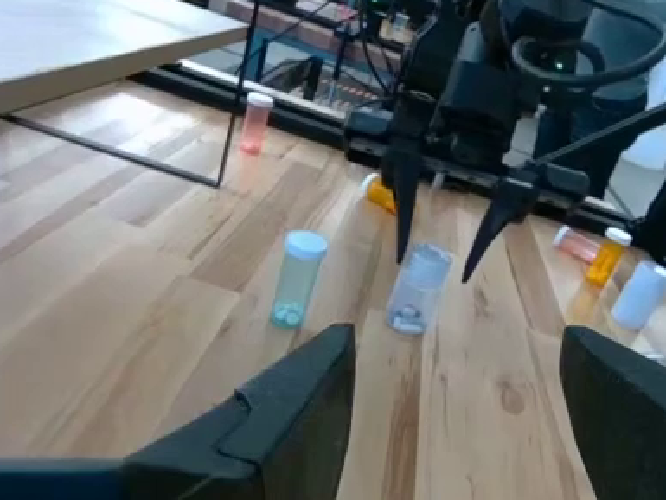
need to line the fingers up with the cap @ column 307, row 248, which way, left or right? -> left
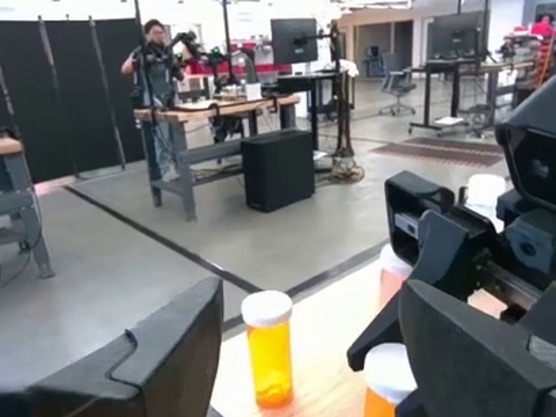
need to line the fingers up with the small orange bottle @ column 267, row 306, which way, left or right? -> left
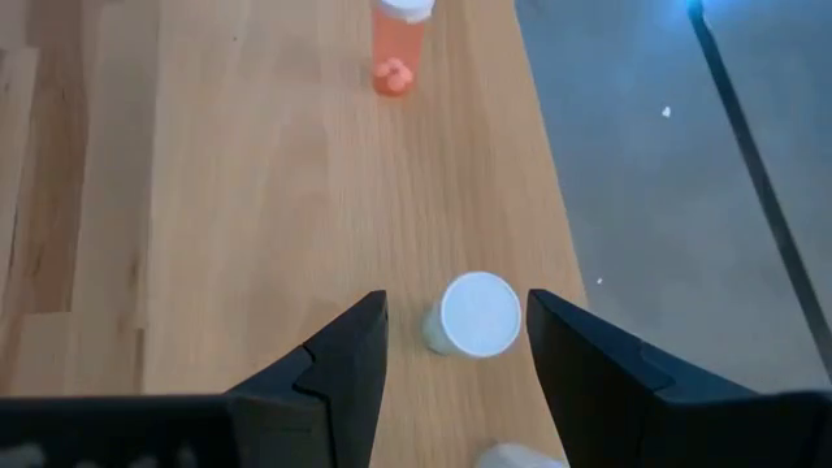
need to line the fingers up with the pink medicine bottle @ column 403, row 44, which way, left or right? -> left
